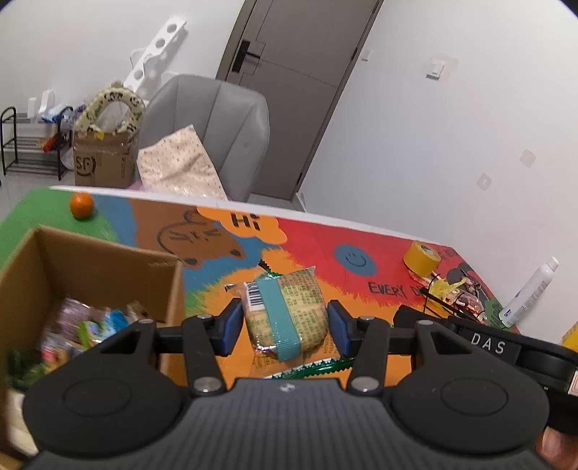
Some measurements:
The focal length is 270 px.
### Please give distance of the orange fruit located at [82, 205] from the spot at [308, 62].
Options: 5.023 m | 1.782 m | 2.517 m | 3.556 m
1.782 m

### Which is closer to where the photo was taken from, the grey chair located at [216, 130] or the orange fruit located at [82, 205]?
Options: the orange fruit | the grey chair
the orange fruit

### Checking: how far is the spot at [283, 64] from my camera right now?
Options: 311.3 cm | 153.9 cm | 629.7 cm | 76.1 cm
153.9 cm

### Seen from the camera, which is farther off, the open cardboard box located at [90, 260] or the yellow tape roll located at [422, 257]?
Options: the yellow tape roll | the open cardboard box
the yellow tape roll

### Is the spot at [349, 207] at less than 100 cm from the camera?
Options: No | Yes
No

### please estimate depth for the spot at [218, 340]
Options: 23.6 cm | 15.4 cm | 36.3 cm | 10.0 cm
10.0 cm

